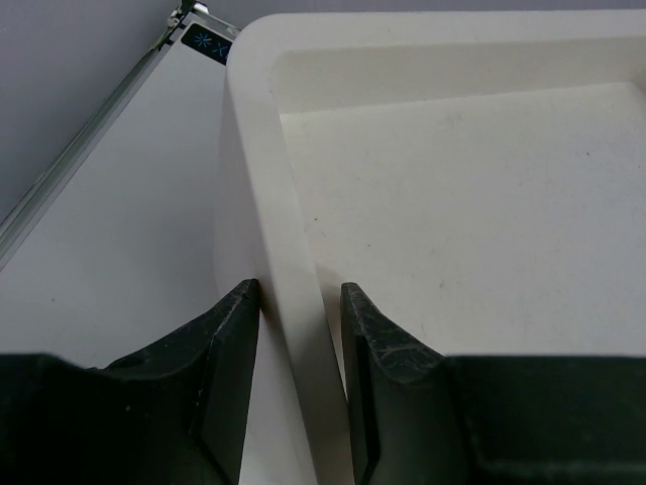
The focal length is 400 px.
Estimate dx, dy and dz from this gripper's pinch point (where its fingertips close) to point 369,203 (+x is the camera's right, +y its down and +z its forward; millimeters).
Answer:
(28, -35, 18)

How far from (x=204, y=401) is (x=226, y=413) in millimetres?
21

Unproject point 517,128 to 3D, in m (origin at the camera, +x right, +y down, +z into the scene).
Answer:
(0.102, -0.059, 0.199)

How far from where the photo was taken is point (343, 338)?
141mm

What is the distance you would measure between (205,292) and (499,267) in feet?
0.898

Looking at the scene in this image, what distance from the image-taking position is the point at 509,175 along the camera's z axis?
19.0 centimetres

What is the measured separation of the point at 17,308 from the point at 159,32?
1.127ft

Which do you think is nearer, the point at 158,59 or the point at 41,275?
the point at 41,275

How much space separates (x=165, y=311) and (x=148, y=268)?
4.4cm

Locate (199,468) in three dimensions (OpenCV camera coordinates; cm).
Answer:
(-2.3, 4.4, 7.8)

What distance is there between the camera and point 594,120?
0.706 ft

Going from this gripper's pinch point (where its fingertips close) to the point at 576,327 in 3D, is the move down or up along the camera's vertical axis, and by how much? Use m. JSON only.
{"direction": "down", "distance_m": 0.020}

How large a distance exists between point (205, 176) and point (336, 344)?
30.6cm

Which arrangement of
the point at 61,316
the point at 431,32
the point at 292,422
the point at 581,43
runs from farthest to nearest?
the point at 61,316 → the point at 581,43 → the point at 431,32 → the point at 292,422

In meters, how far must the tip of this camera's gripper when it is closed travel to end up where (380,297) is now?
0.032

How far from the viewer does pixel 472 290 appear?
0.169m

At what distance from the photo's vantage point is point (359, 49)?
14.7 cm

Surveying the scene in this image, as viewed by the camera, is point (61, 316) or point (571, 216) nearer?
point (571, 216)

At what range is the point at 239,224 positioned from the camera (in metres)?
0.156

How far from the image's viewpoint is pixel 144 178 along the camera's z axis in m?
0.391

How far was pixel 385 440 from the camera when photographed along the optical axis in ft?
0.201

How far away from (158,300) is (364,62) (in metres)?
0.290

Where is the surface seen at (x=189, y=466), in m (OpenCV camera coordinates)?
(-0.024, 0.041, 0.074)

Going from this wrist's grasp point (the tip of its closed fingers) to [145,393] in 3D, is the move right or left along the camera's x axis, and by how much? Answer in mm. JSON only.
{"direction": "left", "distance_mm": 16}

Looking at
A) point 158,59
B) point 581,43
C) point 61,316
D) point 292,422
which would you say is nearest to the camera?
point 292,422

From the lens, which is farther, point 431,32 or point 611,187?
point 611,187

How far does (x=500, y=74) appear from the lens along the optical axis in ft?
0.613
